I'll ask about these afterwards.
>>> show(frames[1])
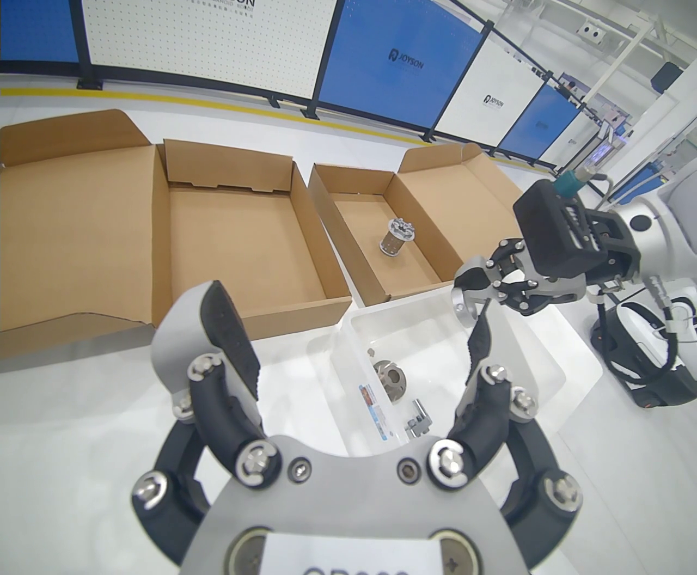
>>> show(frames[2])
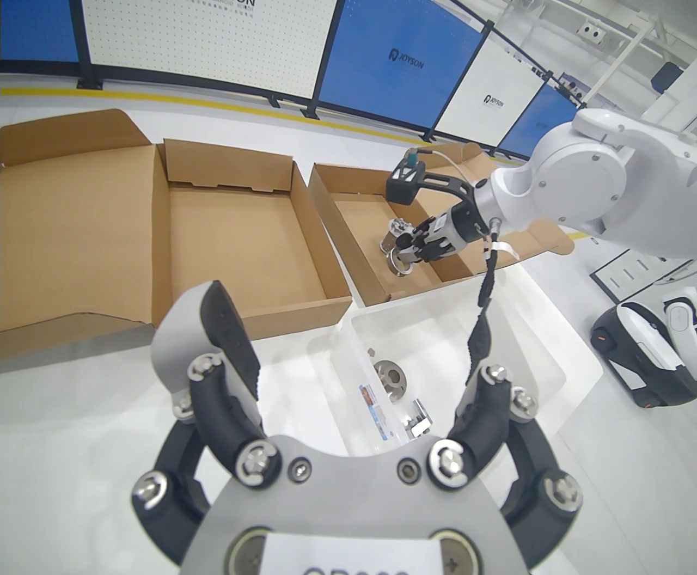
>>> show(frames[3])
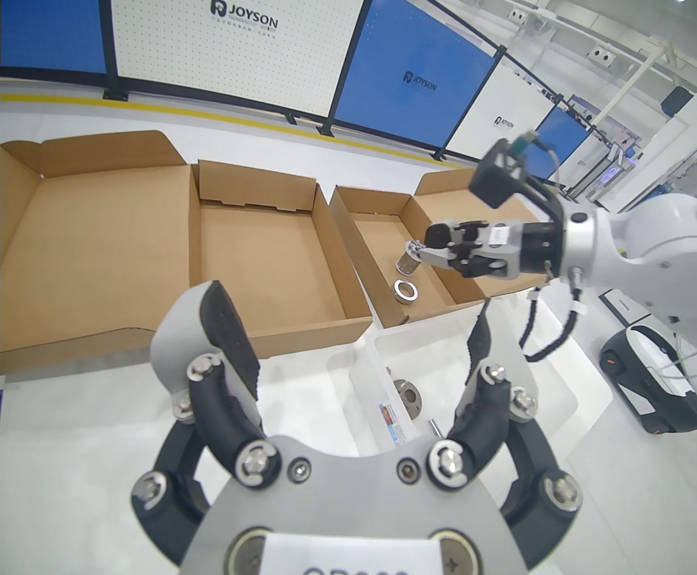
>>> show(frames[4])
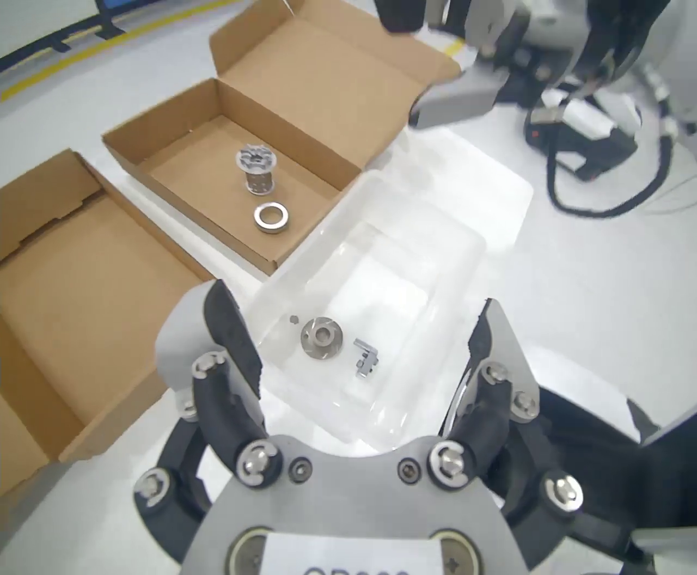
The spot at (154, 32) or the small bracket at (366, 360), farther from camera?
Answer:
The spot at (154, 32)
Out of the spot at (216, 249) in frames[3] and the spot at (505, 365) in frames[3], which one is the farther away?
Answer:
The spot at (216, 249) in frames[3]
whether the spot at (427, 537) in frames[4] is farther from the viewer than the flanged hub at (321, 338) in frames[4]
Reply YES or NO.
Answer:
NO
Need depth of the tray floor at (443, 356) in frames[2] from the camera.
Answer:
Approximately 429 mm
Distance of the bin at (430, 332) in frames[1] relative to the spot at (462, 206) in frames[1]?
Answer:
Approximately 310 mm
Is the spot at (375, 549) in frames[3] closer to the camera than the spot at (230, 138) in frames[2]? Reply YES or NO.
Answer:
YES
